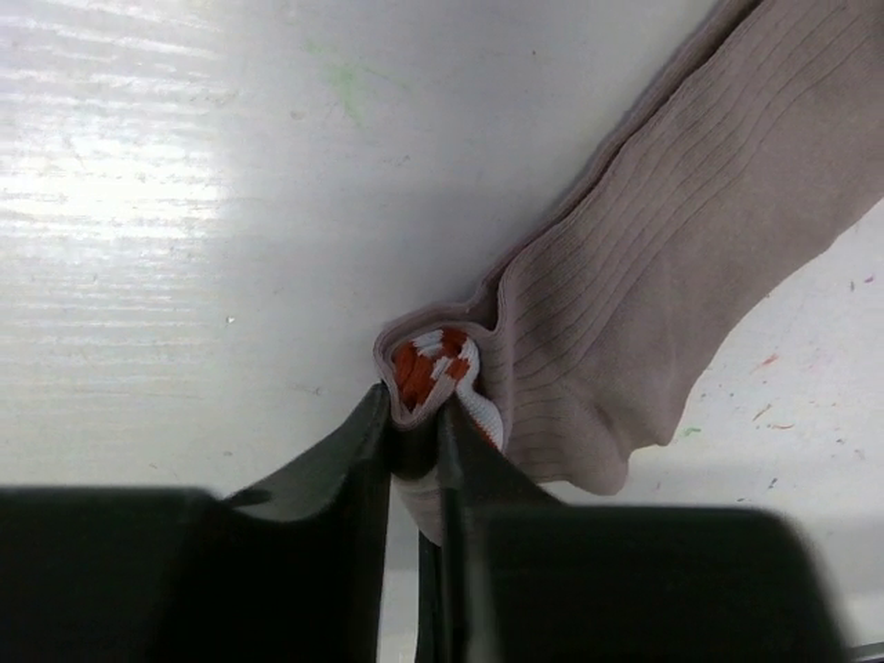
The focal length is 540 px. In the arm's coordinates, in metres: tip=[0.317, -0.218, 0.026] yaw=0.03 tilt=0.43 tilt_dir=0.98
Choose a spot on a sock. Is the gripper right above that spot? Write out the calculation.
Sock: pixel (743, 162)
Spot straight below the gripper: (418, 399)
Gap right in the picture ≈ 0.096 m
Gap up in the picture ≈ 0.056 m
Picture right, in the arm's axes = (cos(yaw), sin(yaw)) = (cos(0.03), sin(0.03)) = (1.000, 0.030)
Picture up, in the arm's axes = (-sin(yaw), cos(yaw)) = (-0.030, 1.000)
Move = gap right · picture right + gap up · picture up = 0.096 · (1.000, 0.030) + 0.056 · (-0.030, 1.000) = (0.094, 0.059) m
Goal = tip + move = (0.317, -0.218) + (0.094, 0.059) = (0.411, -0.159) m
Distance to move = √(0.094² + 0.059²) = 0.111 m
Lined up (within 0.02 m)? 0.111 ≥ 0.02, so no
